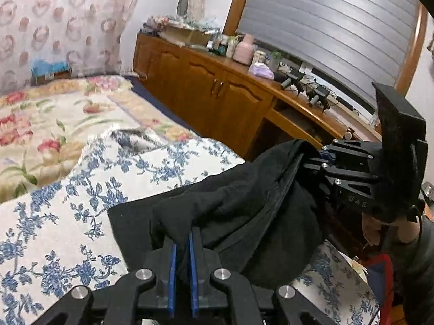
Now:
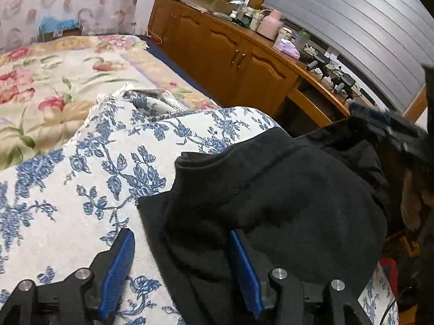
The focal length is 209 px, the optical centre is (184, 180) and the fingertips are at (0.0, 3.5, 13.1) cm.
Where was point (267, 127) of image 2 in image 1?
[216, 152]
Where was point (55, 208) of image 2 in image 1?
[57, 217]
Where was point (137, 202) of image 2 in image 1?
[108, 212]
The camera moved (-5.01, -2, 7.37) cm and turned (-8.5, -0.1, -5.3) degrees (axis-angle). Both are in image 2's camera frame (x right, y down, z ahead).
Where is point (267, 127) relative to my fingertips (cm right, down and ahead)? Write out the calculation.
Match in image 1: (216, 152)
Lens distortion: too large to triangulate
Depth ~ 25.4 cm
Right of the camera ~ 11.0 cm
Down from the camera ~ -7.0 cm
From the fingertips = (right, down, depth) - fingertips = (11.0, -7.0, 25.4) - (0.0, 3.5, 13.1) = (11.0, -10.5, 12.3) cm
Between the fingers? no
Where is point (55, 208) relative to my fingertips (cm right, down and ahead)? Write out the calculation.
Match in image 1: (57, 217)
Lens distortion: large, but it has little effect on this depth
Without the rotation = (57, 217) rotated by (8.5, 0.1, 5.3) degrees = (57, 174)
Parallax in y = 174 - 208 = -34 px
Pixels from centre = 174 - 180 = -6 px
Depth = (focal length * move down - pixels from centre * move ahead) / parallax = (209 * (-2) - (-6) * 7.37) / (-34) = (-418 - (-44.22)) / (-34) = -373.78 / (-34) = 11.0 cm
Right of the camera ~ -7.9 cm
Down from the camera ~ 1.7 cm
From the fingertips = (right, down, depth) - fingertips = (-7.9, 1.7, 11.0) - (0.0, 3.5, 13.1) = (-7.9, -1.8, -2.1) cm
Between the fingers? no
